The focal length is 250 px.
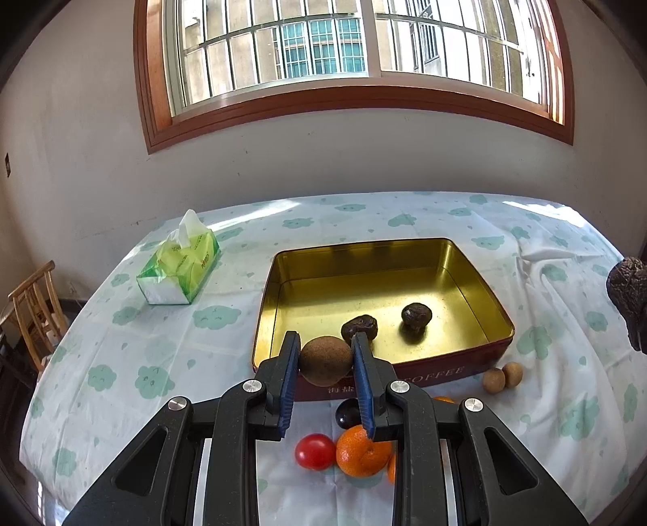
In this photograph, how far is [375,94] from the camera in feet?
1.72

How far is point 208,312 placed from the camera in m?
0.31

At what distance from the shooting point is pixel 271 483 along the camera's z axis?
140 mm

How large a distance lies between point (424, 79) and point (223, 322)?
0.84 m

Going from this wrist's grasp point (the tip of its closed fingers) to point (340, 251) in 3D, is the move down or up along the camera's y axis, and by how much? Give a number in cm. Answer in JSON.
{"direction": "up", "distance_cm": 6.3}

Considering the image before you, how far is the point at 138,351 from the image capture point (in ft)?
0.83

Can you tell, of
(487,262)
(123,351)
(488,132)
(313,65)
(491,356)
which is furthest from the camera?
(313,65)

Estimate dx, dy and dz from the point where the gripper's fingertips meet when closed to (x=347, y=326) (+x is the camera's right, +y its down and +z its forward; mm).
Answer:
(23, 16, 107)

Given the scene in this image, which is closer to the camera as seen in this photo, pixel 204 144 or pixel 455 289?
pixel 455 289

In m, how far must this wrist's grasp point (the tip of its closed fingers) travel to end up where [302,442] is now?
0.09

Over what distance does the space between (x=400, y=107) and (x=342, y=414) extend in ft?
2.29

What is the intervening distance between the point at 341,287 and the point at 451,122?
0.61 m

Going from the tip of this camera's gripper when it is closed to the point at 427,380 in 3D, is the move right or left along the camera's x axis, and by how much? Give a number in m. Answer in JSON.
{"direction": "right", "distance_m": 0.089}

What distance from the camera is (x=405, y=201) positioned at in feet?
1.77

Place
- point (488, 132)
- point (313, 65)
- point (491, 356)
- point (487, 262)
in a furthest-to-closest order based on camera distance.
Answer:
1. point (313, 65)
2. point (488, 132)
3. point (487, 262)
4. point (491, 356)

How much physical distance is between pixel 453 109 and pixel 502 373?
0.68 metres

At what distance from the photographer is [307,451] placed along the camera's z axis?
145mm

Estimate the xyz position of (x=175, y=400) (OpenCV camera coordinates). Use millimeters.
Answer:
(-51, 43, 66)

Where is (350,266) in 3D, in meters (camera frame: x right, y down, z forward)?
(0.034, -0.010, 0.333)

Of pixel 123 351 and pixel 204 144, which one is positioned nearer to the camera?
pixel 123 351

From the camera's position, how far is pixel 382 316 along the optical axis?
0.908 feet

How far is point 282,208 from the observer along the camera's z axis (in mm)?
561

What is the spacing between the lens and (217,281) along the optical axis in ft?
1.18

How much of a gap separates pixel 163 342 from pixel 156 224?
29.54 inches

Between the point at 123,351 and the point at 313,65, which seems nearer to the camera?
the point at 123,351

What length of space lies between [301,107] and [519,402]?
2.433ft

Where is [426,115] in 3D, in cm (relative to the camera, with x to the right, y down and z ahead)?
(28.3, -44.2, 55.0)
